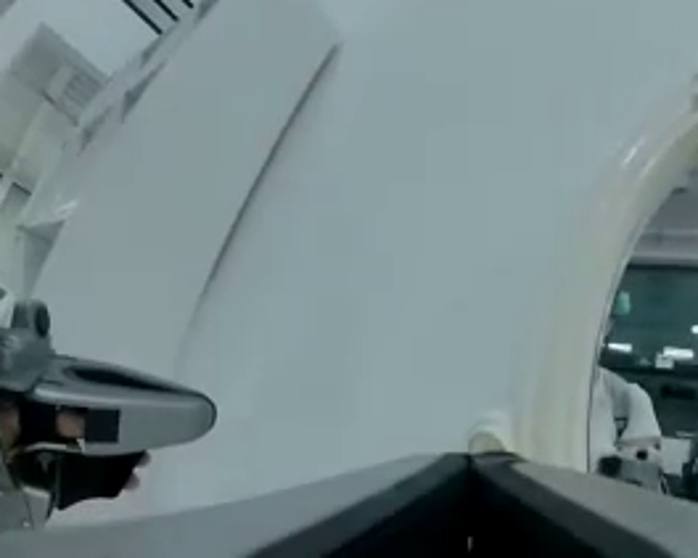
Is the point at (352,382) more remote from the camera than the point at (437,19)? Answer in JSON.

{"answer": false}

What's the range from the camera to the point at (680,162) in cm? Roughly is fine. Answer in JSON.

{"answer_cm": 26}

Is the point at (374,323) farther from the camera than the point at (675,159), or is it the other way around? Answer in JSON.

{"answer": "point at (374,323)"}

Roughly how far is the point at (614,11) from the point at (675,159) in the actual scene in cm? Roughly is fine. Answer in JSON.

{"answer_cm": 35}

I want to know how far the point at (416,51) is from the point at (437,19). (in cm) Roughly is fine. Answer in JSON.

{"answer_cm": 10}

